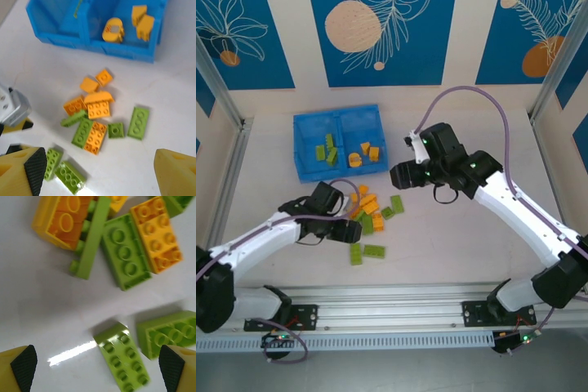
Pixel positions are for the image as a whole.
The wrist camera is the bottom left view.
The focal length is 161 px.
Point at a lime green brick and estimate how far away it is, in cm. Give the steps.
Position in the image: (125, 357)
Endpoints: (108, 365), (137, 350)
Span in pixels = √((137 − 108)² + (365 − 350)²) = 33 px
Real span ≈ 3.1 cm
Depth = focal length × real span / span in pixels = 161 × 3.1 / 33 = 15.1 cm
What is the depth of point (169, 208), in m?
0.150
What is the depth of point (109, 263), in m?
0.153
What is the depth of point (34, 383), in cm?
15.1
